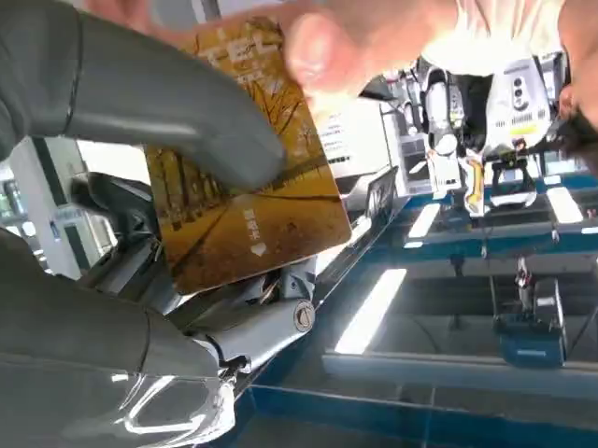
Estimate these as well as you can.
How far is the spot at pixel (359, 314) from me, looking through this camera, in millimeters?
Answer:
~3307 millimeters
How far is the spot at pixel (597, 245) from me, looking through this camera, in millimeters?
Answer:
~3720 millimeters
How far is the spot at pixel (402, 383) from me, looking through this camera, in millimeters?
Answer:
~2474 millimeters
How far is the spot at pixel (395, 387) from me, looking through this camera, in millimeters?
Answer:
~2501 millimeters
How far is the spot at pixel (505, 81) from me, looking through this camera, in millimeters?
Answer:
~1720 millimeters
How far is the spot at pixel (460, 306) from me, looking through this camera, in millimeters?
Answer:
~3439 millimeters
